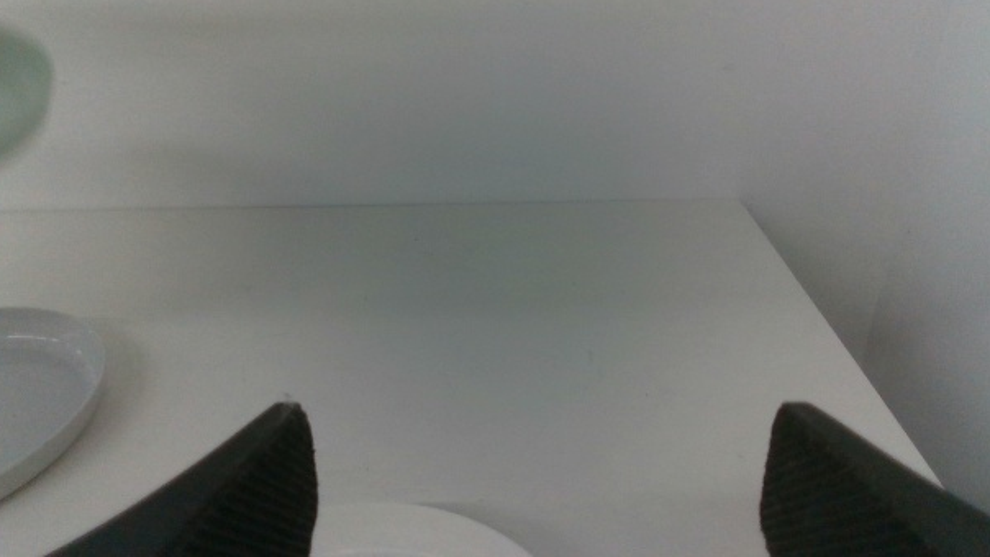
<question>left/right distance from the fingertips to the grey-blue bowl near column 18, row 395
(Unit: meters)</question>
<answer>0.268m to the left to line up with the grey-blue bowl near column 18, row 395.</answer>
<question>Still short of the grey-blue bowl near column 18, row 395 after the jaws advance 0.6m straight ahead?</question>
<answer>no</answer>
